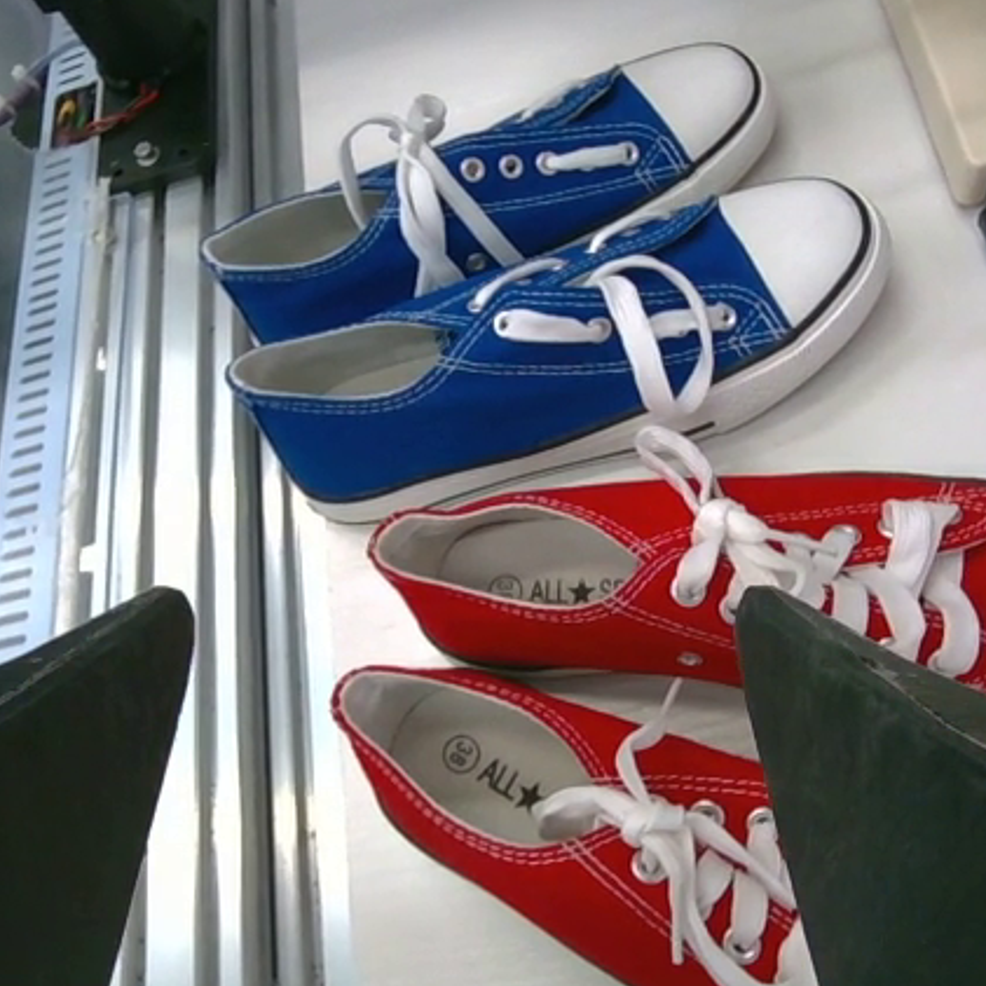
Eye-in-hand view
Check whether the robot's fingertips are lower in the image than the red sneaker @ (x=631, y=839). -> No.
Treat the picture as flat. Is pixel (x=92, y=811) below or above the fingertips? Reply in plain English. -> In the picture, pixel (x=92, y=811) is below the fingertips.
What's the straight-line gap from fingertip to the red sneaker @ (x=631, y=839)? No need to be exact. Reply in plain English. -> Something like 0.13m.
